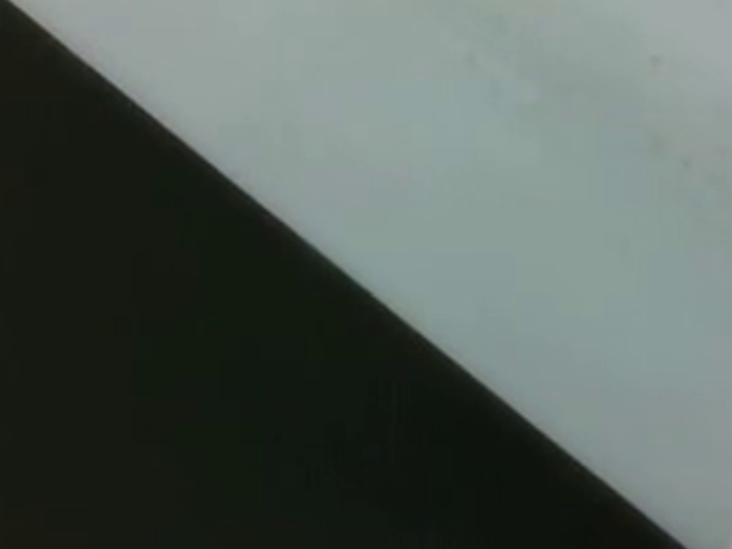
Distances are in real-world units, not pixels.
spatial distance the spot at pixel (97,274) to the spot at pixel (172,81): 6.5 cm
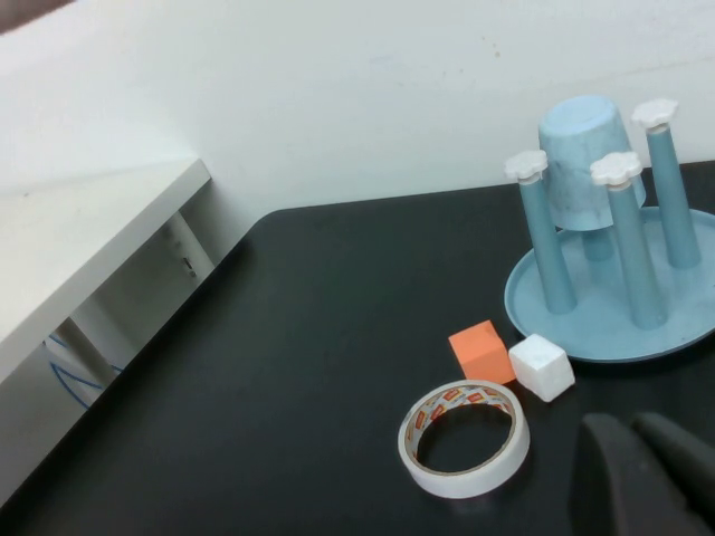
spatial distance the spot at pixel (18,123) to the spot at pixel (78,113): 15.7 cm
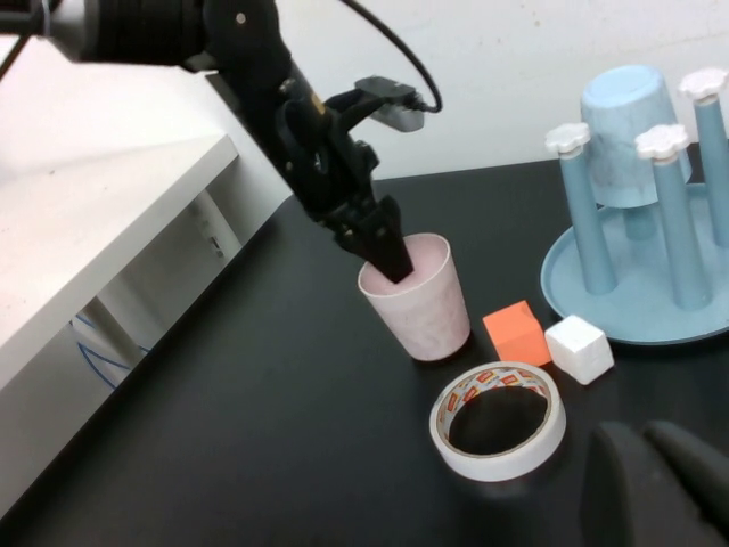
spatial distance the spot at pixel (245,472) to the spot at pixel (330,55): 49.9 cm
